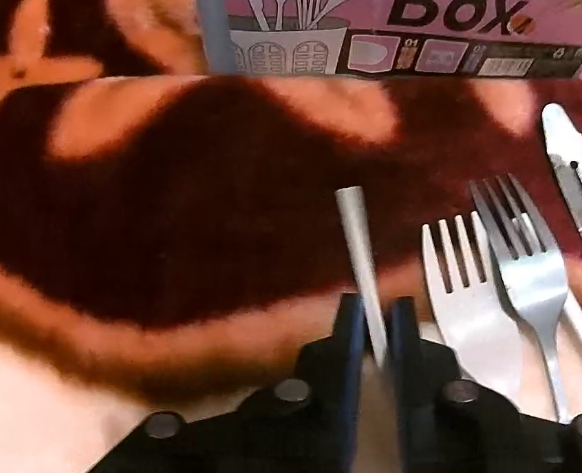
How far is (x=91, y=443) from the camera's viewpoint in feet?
0.377

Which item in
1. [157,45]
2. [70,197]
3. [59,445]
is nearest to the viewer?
[59,445]

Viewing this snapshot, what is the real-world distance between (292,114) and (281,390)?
9.8cm

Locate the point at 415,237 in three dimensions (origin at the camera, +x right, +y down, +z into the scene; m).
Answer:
(0.040, 0.000, 0.133)

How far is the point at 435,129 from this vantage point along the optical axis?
14.8 cm

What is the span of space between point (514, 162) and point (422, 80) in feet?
0.162

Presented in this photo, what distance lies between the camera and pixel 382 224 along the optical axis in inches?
5.32

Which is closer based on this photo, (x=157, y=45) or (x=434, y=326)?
(x=434, y=326)

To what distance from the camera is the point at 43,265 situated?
0.133 m

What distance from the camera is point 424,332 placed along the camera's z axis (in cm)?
12.4

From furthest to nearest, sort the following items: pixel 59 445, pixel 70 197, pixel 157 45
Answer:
pixel 157 45, pixel 70 197, pixel 59 445

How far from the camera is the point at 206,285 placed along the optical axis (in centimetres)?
13.1

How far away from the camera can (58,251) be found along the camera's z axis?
0.135 m

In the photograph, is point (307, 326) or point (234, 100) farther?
point (234, 100)

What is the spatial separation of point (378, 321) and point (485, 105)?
0.099 meters

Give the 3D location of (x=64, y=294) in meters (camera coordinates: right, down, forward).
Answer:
(-0.078, 0.021, 0.130)

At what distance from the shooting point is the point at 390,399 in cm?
11.8

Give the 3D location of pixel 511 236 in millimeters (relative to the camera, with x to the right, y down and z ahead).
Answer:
(71, 1, 126)

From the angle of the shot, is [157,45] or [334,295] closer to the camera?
[334,295]

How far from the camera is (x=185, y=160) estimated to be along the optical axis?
5.64 inches

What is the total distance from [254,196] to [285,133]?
0.025 m

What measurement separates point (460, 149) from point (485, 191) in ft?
0.064

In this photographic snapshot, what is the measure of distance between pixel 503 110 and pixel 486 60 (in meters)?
0.023
